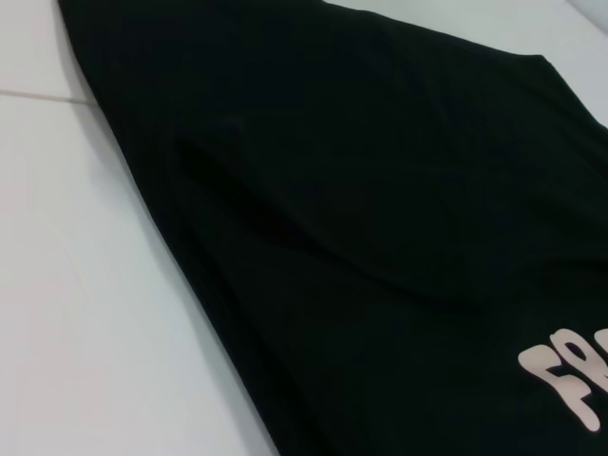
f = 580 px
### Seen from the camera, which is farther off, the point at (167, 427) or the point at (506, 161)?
the point at (506, 161)

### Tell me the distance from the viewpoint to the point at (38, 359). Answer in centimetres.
roughly 19.0 cm

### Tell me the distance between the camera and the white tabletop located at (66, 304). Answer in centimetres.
roughly 20.8 cm

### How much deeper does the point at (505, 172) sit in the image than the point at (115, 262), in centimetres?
roughly 19.3 cm

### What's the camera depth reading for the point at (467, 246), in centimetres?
roughly 33.3 cm

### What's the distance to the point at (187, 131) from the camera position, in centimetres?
roughly 28.6 cm

